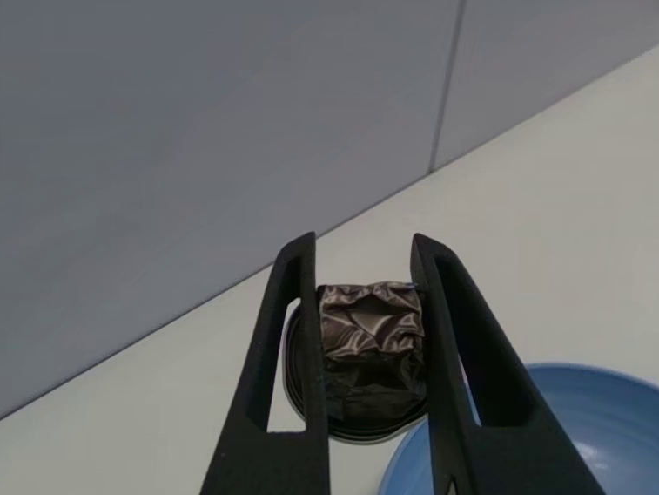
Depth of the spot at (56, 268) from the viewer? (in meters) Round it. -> 0.27
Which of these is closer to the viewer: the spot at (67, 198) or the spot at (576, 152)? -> spot at (67, 198)
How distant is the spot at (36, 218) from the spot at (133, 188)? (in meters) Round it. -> 0.05
